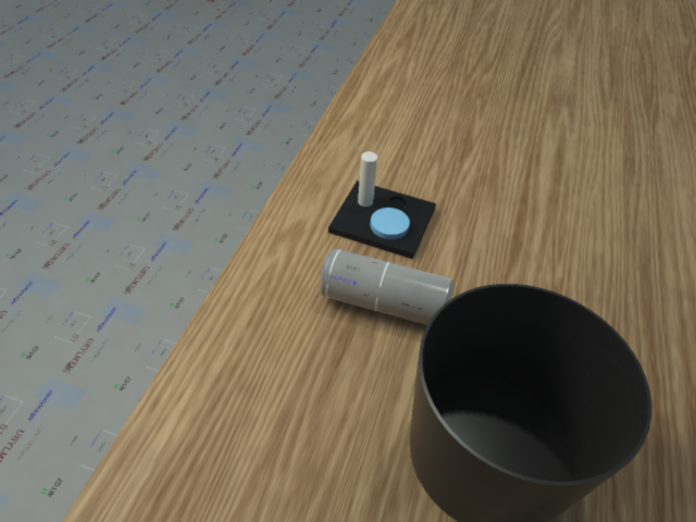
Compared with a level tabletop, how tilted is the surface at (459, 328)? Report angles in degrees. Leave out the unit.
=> 86
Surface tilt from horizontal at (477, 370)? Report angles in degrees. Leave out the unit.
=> 86
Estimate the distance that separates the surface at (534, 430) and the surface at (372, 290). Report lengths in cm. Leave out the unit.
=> 19.9
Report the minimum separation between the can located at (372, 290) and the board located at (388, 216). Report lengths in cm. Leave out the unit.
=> 4.9
